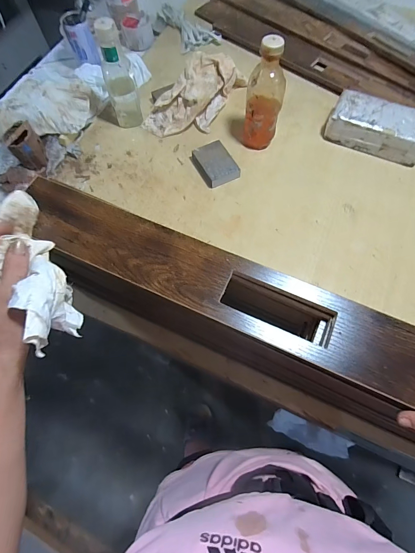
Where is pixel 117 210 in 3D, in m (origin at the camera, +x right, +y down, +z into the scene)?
(-0.118, -0.087, 0.400)

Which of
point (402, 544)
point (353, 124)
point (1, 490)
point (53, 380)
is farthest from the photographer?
point (53, 380)

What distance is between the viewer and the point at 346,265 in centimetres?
57.4

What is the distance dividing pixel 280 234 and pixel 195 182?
0.713ft

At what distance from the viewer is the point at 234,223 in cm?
61.6

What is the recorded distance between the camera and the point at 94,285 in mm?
522

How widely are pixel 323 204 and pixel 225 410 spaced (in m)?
0.91

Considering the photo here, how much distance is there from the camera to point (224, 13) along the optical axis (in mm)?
872

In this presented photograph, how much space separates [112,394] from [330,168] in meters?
1.22

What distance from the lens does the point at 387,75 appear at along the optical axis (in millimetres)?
750

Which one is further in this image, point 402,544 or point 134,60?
point 402,544

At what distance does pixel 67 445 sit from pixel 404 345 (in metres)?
1.44

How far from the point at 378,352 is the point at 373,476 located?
3.777ft

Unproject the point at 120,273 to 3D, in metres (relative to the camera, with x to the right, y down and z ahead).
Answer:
(-0.104, -0.004, 0.363)

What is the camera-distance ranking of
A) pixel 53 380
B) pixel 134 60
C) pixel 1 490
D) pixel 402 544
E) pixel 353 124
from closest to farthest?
pixel 1 490 < pixel 353 124 < pixel 134 60 < pixel 402 544 < pixel 53 380

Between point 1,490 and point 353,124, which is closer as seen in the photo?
point 1,490

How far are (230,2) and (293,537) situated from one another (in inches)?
47.20

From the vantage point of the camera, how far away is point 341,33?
0.81m

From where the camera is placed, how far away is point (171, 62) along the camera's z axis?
2.670 ft

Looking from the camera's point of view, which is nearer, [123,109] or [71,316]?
[71,316]

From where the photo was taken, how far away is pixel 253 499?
0.930 ft

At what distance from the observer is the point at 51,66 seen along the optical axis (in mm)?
843

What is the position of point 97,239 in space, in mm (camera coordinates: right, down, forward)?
(-139, -47, 384)
